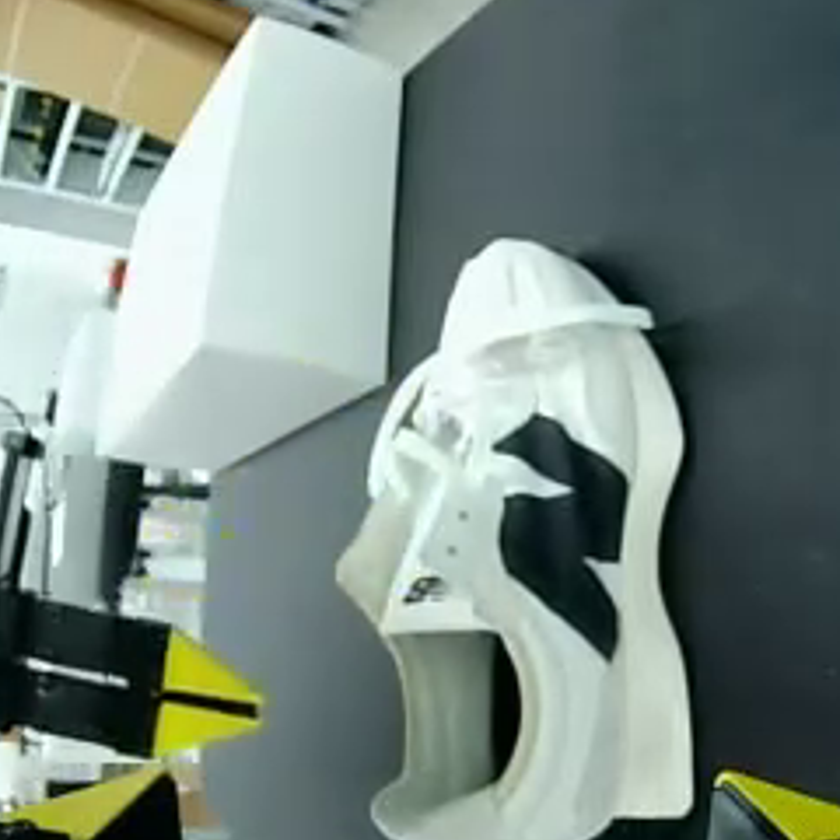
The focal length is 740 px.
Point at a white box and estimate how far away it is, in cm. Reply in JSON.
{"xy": [253, 313], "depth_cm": 45.9}
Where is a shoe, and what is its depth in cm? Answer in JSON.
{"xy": [533, 442], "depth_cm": 29.3}
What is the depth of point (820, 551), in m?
0.25
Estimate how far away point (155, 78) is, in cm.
277.1
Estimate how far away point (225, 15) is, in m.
2.57
